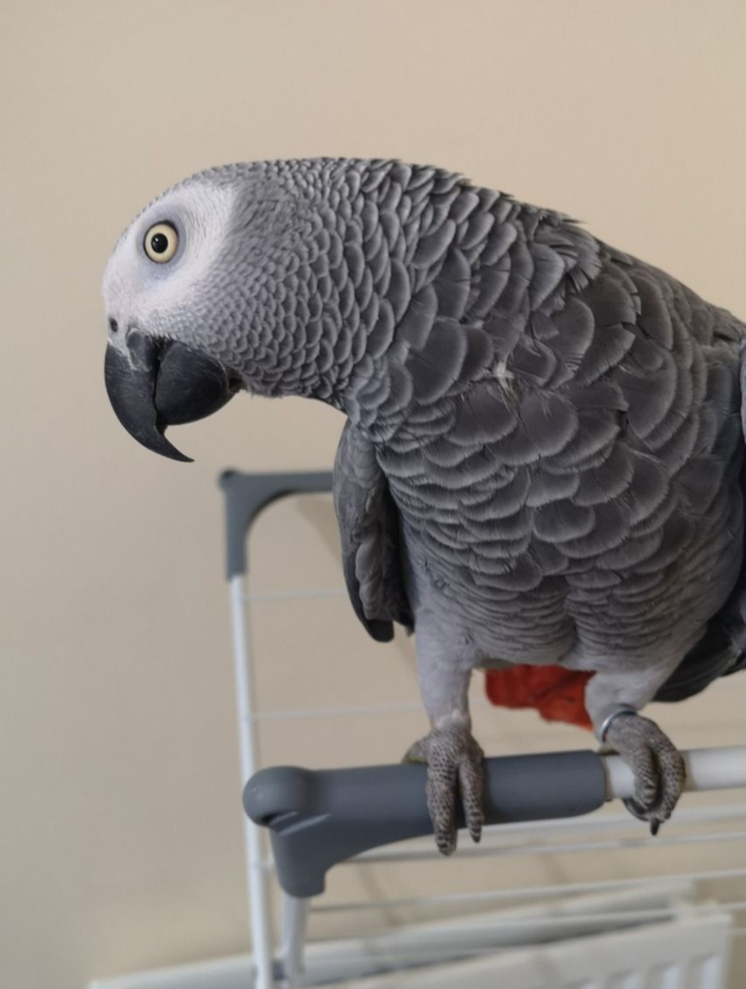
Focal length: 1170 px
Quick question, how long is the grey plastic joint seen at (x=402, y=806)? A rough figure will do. Roughly 11cm.
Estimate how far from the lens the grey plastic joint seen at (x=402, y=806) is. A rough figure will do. Looks like 36cm.
